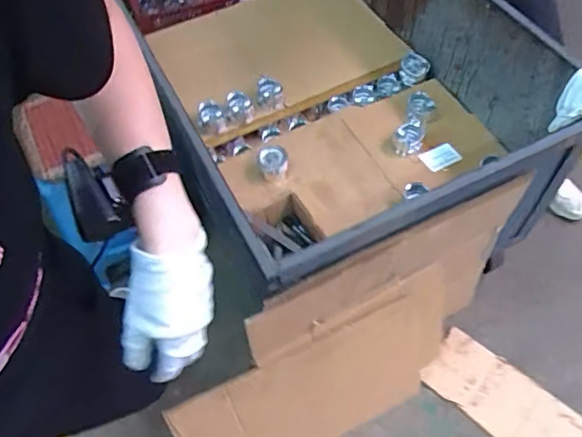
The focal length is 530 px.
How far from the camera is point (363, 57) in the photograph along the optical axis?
4.726ft

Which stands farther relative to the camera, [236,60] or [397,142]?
[236,60]

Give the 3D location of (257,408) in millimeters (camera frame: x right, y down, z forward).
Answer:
(-72, 405, 1122)

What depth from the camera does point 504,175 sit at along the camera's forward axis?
0.926 meters

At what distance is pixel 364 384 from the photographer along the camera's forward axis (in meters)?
1.244

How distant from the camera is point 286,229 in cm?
116.4

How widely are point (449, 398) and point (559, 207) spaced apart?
2.256 ft

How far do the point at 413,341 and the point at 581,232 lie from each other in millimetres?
774

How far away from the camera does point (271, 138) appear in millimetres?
1367

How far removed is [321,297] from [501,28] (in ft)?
2.385

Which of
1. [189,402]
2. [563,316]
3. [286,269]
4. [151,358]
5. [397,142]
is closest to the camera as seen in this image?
[151,358]

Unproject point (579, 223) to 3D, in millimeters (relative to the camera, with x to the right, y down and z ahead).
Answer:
(908, 14, 1656)

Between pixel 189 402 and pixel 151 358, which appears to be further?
pixel 189 402

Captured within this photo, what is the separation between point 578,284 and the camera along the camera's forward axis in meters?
1.561

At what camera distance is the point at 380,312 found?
112.1 centimetres

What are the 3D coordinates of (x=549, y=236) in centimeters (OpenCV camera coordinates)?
(82.0, 5.7, 167.1)

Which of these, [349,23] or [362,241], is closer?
[362,241]

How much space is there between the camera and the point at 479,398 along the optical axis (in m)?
1.348

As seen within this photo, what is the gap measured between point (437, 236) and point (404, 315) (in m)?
0.227

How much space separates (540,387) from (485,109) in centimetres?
72.5

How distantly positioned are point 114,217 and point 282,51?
1193 millimetres

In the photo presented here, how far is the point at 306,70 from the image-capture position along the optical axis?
1.456 metres

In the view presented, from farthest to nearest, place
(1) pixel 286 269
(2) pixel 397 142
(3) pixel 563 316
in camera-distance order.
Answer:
1. (3) pixel 563 316
2. (2) pixel 397 142
3. (1) pixel 286 269
